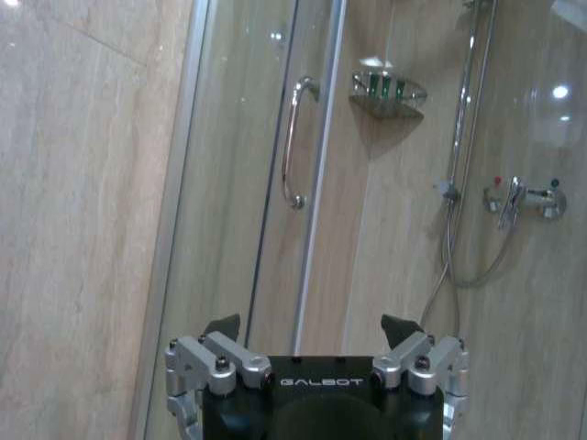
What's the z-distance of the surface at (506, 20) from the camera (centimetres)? 103.5 cm or so.
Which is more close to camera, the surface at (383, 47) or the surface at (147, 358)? That would be the surface at (147, 358).
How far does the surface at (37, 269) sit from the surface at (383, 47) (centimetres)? 138.4 cm
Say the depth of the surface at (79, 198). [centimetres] Estimated at 66.7 cm.
